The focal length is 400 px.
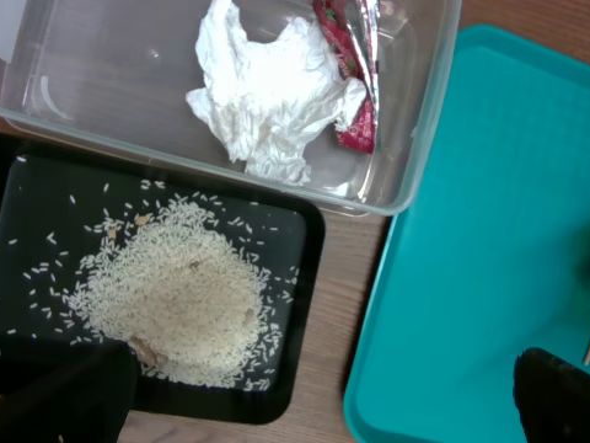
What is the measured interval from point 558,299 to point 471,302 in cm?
9.8

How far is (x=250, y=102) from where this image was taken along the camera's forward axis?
32.7cm

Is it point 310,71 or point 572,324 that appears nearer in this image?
point 310,71

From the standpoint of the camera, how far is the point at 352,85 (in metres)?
0.316

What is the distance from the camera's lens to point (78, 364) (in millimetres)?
81

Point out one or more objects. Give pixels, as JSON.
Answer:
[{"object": "clear tub", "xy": [432, 111]}]

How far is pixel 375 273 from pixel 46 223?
286mm

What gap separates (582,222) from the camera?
0.390 meters

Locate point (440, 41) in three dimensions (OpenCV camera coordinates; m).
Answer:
(0.102, -0.126, 0.271)

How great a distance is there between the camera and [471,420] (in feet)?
1.249

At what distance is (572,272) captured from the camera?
0.389 m

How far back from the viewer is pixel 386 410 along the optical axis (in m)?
0.372

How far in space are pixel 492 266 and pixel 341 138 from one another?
0.200 metres

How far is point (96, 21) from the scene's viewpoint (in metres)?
0.344

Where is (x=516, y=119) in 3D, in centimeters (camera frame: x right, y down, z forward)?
(22.2, -10.2, 38.2)

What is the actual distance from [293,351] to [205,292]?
3.68 inches

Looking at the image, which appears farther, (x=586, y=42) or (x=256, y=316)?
(x=586, y=42)

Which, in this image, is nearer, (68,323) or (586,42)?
(68,323)
